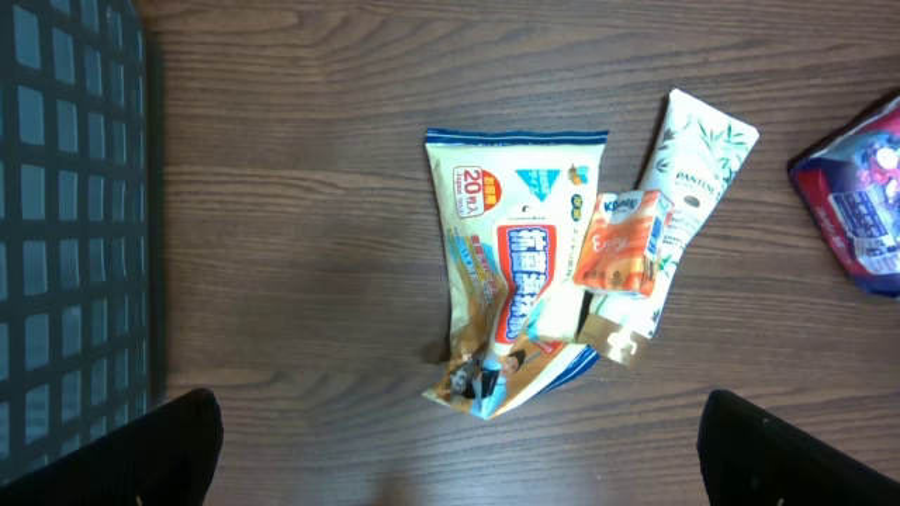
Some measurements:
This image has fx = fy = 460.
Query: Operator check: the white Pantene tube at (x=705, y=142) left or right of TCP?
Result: Right for the white Pantene tube at (x=705, y=142).
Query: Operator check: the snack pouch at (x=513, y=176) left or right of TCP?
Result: Right for the snack pouch at (x=513, y=176).
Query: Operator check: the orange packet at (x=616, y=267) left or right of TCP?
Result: Right for the orange packet at (x=616, y=267).
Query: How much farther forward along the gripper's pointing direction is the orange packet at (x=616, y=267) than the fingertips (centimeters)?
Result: 22.1 cm.
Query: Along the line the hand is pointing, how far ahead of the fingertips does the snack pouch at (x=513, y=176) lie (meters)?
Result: 0.249 m from the fingertips.
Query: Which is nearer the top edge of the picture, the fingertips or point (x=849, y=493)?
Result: The fingertips are closer to the top edge than point (x=849, y=493).
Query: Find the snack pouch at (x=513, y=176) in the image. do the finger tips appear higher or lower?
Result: In the image, the finger tips appear lower than the snack pouch at (x=513, y=176).
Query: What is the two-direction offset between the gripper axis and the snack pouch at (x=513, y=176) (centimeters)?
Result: Aligning the claw with the snack pouch at (x=513, y=176) in the gripper frame takes 4.5 cm right and 2.2 cm down.
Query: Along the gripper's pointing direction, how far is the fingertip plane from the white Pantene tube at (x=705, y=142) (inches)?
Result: Approximately 10.8 in.
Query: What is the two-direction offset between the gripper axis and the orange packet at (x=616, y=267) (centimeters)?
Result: Move the gripper 11.9 cm right and 8.1 cm down.
